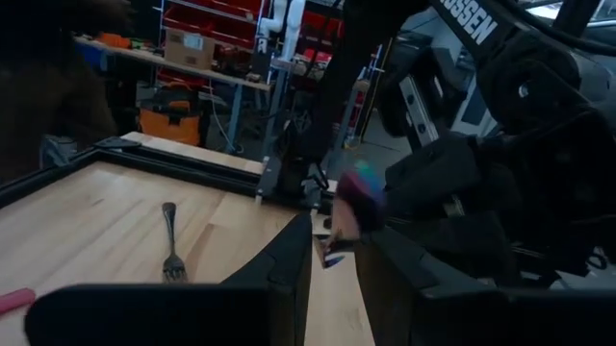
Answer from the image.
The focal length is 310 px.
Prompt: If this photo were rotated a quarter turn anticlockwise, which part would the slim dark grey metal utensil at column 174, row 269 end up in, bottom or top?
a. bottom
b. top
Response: a

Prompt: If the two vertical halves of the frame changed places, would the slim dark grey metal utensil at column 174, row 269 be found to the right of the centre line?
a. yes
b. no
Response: a

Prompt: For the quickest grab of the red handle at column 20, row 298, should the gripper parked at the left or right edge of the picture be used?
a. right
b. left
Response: b

